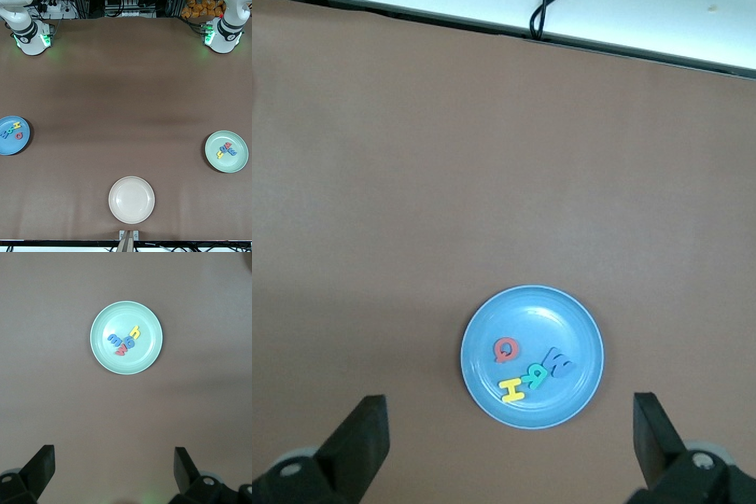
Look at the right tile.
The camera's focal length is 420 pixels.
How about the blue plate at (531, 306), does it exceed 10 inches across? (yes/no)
No

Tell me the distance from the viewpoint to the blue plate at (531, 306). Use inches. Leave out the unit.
23.4

